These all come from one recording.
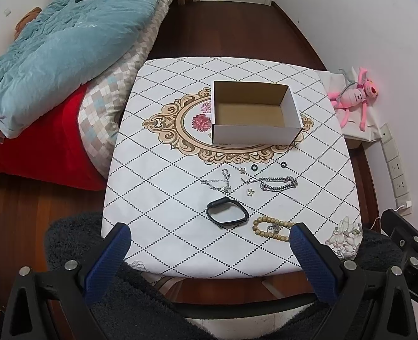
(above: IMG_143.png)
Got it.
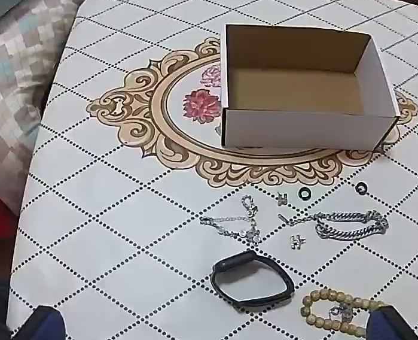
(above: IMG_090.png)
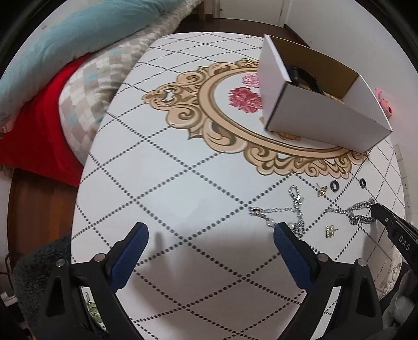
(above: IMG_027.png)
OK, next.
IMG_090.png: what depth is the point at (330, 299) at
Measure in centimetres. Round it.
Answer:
Approximately 32 cm.
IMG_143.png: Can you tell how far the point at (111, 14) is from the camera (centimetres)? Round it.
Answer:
40 cm from the camera.
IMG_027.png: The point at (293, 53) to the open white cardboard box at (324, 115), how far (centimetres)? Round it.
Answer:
Somewhere around 11 cm.
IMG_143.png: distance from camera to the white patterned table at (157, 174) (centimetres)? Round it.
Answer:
Approximately 37 cm.
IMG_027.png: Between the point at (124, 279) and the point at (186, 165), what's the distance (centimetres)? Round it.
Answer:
Roughly 11 cm.
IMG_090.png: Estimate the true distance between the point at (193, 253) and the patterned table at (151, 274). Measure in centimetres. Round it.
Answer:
Roughly 4 cm in a straight line.
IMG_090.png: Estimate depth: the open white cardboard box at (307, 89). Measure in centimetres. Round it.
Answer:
42 cm.
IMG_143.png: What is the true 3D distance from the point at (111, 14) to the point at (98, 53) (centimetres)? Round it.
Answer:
18 cm or so.
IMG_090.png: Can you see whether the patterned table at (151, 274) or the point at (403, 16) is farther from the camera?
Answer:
Looks like the point at (403, 16).
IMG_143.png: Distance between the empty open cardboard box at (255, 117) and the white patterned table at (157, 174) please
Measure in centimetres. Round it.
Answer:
Around 25 cm, point to point.
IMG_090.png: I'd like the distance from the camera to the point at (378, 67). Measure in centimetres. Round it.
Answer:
Roughly 36 cm from the viewpoint.
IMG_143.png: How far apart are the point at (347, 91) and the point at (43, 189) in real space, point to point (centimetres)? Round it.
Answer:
About 170 cm, straight-line.
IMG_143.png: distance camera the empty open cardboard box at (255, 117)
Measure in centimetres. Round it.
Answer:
Estimated at 42 cm.
